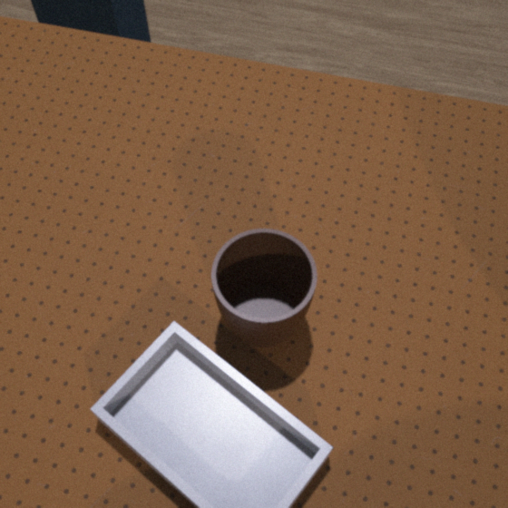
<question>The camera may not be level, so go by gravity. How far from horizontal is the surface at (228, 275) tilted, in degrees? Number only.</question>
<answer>83</answer>
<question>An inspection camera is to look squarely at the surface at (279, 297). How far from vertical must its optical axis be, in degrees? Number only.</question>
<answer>0</answer>
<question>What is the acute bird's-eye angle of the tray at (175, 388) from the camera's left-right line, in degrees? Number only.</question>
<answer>39</answer>
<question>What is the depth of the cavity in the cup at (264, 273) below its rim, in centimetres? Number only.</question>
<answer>5</answer>
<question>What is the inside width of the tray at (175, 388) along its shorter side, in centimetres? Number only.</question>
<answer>5</answer>
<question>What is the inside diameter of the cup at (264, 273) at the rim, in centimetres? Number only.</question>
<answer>5</answer>
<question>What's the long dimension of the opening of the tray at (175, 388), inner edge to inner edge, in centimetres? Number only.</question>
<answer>9</answer>
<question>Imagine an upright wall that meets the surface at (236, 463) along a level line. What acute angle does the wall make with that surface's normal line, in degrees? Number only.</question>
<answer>0</answer>
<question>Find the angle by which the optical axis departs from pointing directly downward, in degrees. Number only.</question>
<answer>29</answer>
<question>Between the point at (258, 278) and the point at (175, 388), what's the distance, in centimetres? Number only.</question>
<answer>7</answer>
